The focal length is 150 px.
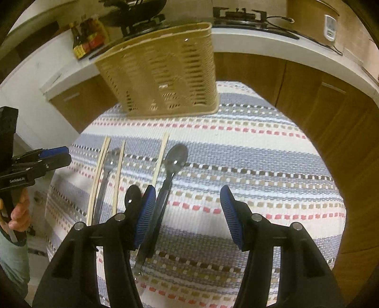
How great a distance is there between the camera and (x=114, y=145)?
0.251 meters

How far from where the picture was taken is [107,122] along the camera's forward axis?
0.976 ft

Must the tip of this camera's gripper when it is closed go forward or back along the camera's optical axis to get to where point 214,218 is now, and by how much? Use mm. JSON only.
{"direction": "forward", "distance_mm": 28}

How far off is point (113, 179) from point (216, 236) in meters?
0.177

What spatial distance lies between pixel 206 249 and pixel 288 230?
10.7cm

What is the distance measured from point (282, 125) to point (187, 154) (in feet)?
0.530

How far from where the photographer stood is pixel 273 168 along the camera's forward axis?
6.76 inches

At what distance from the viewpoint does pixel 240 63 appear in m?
0.296

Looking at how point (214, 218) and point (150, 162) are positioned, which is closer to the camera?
point (214, 218)

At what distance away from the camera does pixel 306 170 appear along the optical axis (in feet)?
0.511

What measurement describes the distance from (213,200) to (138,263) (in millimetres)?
130

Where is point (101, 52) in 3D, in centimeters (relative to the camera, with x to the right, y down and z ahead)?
(-32.5, -37.8, 36.9)

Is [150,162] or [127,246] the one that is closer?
[127,246]

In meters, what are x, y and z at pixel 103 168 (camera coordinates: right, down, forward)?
(-0.151, 0.025, 0.229)

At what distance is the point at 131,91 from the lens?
21.5 cm

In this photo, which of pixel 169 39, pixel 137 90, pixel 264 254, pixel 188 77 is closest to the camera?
pixel 264 254

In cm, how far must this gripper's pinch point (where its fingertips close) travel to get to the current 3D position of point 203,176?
6.1

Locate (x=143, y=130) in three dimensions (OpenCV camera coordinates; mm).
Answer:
(-82, -43, 254)

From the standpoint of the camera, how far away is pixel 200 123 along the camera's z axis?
235mm

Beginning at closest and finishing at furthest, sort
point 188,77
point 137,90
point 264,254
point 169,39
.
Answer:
point 264,254
point 169,39
point 188,77
point 137,90

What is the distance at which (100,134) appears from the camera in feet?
0.918

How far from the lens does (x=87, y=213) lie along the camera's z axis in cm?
18.8

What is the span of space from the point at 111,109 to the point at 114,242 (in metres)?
0.345

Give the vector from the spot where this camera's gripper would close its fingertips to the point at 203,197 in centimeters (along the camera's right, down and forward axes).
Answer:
(1.7, 1.6, 4.4)

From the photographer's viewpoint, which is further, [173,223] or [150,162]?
[150,162]

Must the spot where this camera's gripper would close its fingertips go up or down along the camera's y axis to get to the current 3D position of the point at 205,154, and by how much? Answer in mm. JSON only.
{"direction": "up", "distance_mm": 36}

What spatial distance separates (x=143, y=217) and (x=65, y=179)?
0.976 ft
